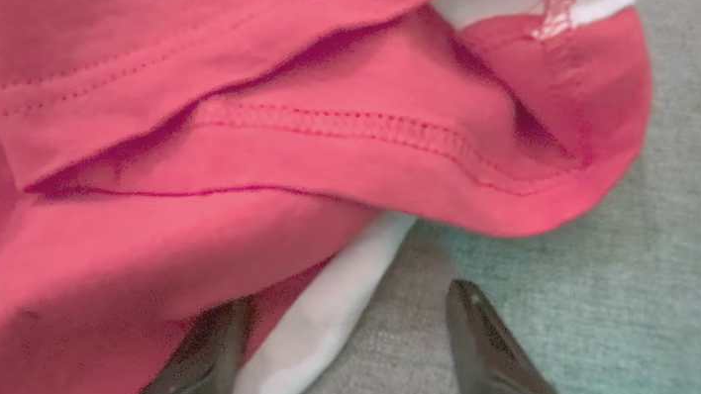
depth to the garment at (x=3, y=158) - 3.9 inches.
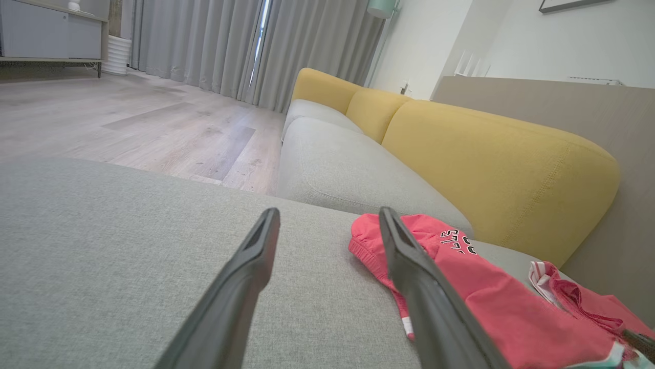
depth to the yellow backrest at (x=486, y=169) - 32.3 inches.
